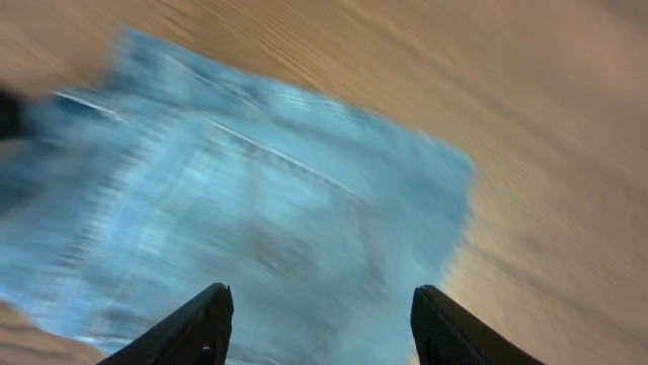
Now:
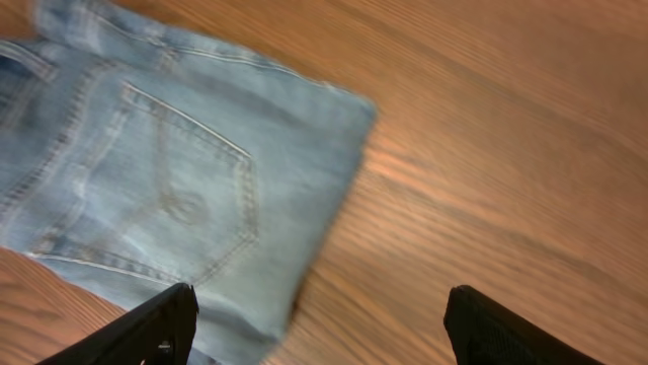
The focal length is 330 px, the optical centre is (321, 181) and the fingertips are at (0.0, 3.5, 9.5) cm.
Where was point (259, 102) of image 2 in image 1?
[361, 147]
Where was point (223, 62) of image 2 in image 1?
[313, 111]
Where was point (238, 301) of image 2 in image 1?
out of view
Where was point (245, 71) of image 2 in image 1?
[338, 119]
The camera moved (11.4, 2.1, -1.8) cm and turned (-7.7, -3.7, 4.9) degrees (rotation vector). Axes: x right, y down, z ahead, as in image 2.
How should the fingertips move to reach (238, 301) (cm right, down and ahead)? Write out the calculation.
Match in image 1: out of view, so can't triangulate
Depth ≈ 24.0 cm
Right of the camera = (x - centre x) · depth / focal length = (238 - 321) · 24.0 / 330 = -6.0 cm
Down from the camera = (y - centre y) · depth / focal length = (301 - 181) · 24.0 / 330 = 8.7 cm
Offset = (right, down, depth) - fingertips = (-6.0, 8.7, 24.0) - (0.0, 3.5, 9.5) = (-6.0, 5.2, 14.5) cm
Would the fingertips close on that exact spot? no
